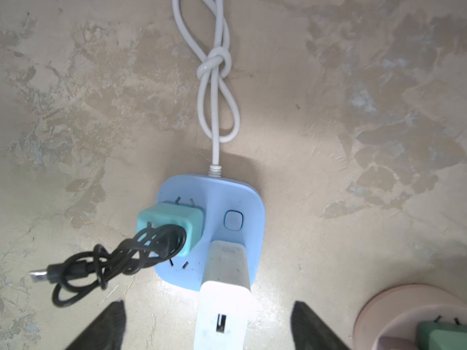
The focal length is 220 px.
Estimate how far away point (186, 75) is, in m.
0.208
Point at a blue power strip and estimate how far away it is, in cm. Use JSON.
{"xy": [229, 202], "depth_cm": 18.6}
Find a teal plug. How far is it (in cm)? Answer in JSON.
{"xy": [153, 216], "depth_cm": 15.2}
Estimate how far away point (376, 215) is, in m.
0.196
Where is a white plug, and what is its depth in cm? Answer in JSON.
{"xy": [225, 288], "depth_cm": 13.4}
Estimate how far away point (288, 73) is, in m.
0.194
